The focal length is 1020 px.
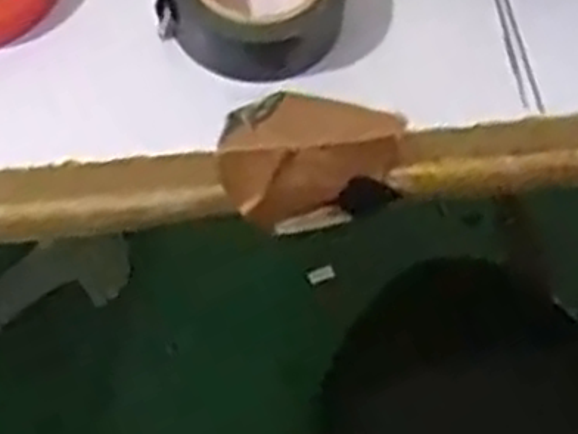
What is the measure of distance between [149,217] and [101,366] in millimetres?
821

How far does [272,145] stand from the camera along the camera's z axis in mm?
272

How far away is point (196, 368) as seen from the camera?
1.092m

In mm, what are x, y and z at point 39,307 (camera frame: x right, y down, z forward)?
(-262, 95, 1066)

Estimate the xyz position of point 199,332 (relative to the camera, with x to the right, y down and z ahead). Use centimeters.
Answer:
(-9.6, 12.3, 109.1)

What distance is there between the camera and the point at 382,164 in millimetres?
285

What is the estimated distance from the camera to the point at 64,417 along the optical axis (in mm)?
1071

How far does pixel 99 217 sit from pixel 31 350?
0.828m

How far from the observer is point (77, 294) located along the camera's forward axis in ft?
3.487

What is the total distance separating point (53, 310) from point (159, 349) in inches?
4.67

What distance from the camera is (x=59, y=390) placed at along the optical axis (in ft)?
3.510

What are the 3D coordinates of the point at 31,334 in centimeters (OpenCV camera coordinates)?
(-27.0, 12.3, 106.6)

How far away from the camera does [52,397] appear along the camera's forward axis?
1070mm

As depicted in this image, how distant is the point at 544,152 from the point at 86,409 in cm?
85.6

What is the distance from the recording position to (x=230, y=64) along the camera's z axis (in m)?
0.280

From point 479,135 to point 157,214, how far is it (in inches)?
3.64

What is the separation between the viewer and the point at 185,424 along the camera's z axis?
1083 mm

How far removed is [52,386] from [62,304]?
0.086 meters
